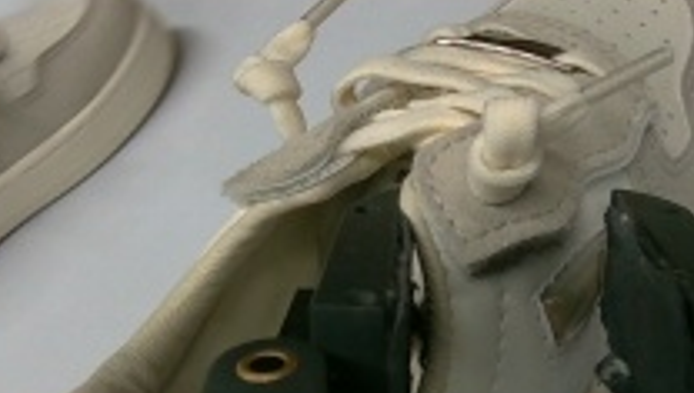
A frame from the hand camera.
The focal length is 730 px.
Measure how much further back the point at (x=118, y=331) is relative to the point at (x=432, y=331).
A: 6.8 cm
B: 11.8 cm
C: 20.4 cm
B: 11.8 cm
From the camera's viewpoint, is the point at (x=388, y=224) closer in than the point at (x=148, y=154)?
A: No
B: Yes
B: Yes
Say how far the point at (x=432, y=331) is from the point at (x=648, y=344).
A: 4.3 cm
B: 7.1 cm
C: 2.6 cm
C: 2.6 cm
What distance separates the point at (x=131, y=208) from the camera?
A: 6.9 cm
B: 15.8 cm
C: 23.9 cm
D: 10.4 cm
C: 23.9 cm
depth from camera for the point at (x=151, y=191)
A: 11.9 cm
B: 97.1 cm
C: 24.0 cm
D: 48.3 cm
C: 24.0 cm
